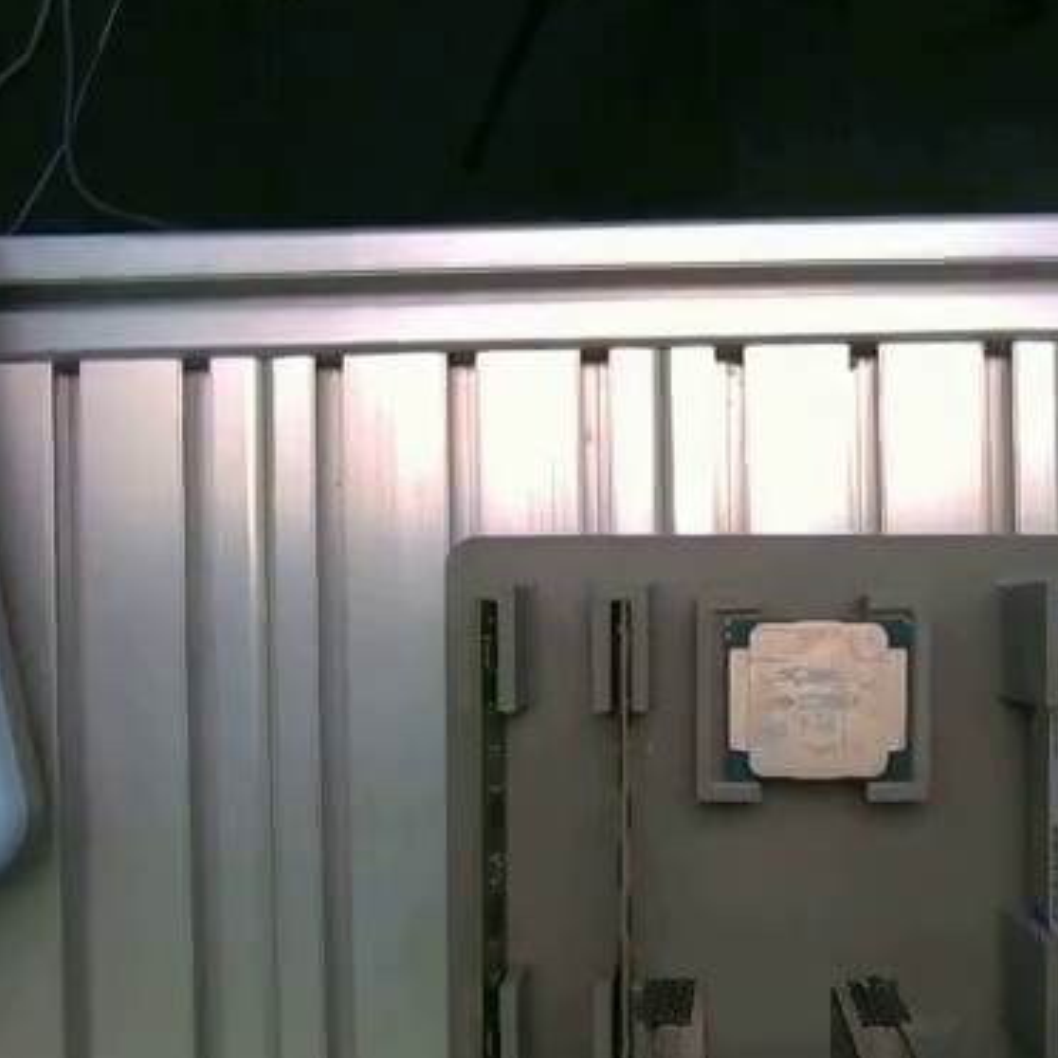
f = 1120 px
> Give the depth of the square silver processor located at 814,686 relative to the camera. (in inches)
12.1
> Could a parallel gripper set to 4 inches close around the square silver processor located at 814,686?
Yes
